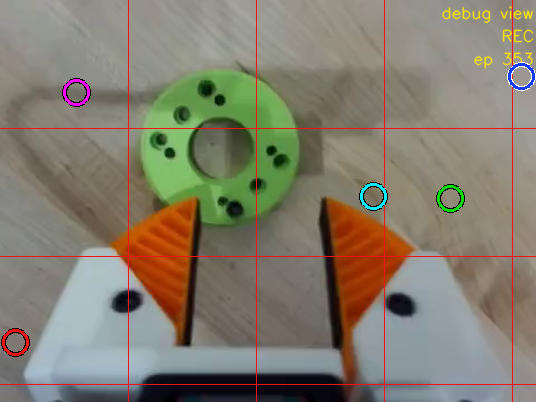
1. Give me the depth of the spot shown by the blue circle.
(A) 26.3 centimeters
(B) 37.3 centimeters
A
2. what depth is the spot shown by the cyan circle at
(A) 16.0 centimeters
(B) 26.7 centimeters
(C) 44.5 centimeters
B
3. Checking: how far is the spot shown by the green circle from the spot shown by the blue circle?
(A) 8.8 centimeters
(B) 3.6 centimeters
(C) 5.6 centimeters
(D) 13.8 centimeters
A
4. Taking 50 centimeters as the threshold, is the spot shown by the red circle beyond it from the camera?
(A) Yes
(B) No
B
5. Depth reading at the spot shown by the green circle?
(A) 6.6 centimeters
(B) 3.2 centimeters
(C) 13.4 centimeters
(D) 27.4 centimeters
D
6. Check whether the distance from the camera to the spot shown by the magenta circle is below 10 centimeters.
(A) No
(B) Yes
A
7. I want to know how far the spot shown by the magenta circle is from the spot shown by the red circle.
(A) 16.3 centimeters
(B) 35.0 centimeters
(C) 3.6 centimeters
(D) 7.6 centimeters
A
